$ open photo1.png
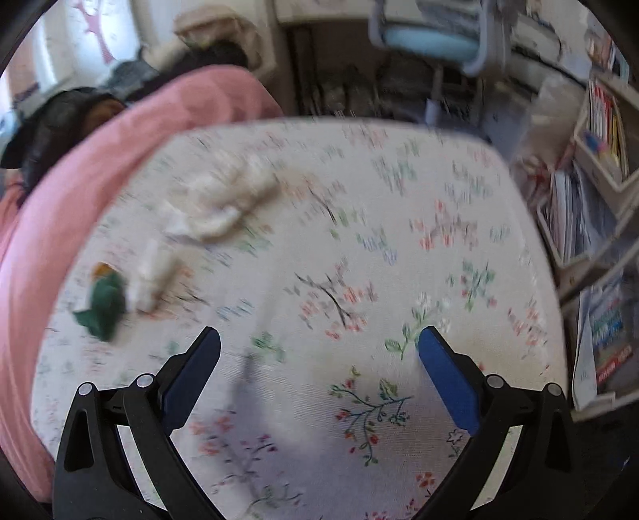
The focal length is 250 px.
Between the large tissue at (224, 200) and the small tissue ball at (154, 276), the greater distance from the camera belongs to the large tissue.
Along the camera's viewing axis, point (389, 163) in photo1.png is nine inches out.
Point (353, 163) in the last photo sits nine inches from the camera.
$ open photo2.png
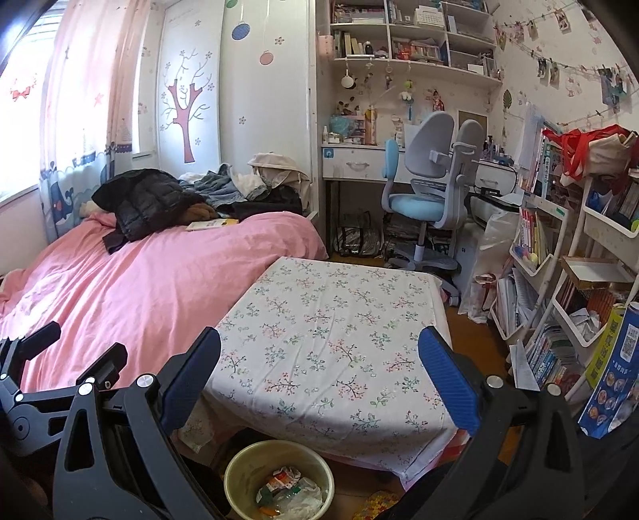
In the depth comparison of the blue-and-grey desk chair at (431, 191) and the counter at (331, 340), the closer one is the counter.
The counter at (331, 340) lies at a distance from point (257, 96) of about fifty-six inches.
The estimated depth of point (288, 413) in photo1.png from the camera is five inches.
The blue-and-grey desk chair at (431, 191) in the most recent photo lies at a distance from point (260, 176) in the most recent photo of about thirty-five inches.
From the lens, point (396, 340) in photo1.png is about five inches away.
